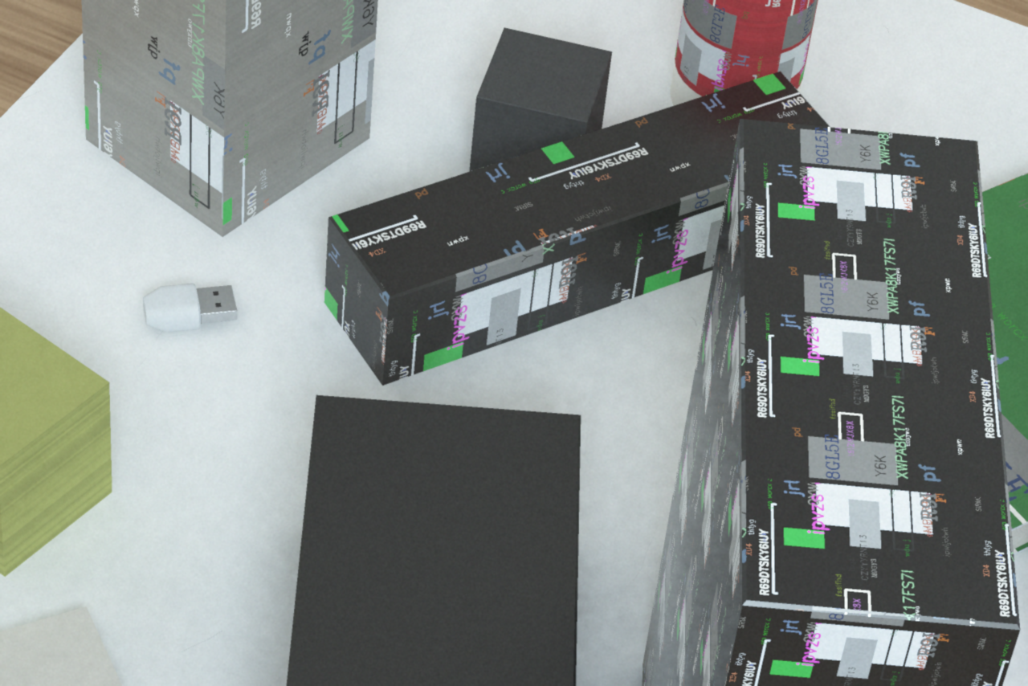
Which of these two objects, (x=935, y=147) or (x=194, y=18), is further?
(x=194, y=18)

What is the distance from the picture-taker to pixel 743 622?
2.076 feet

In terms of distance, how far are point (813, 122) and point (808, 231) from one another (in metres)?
0.301

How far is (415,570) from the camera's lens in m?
0.832

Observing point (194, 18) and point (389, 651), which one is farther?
point (194, 18)

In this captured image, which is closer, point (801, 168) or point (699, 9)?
point (801, 168)

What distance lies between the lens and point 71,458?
890mm

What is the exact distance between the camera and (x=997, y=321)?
981mm

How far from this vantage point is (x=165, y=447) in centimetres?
93.5

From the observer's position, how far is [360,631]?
81.5 centimetres

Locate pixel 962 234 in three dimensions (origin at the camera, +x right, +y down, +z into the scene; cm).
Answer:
(10.6, -2.6, 71.1)

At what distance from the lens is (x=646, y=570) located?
3.004 feet

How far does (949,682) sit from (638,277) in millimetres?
362

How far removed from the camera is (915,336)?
27.03 inches

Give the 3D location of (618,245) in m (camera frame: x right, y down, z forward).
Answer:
(0.034, -0.031, 0.972)

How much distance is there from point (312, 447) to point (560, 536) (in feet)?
0.252

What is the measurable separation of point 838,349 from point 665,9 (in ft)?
1.438
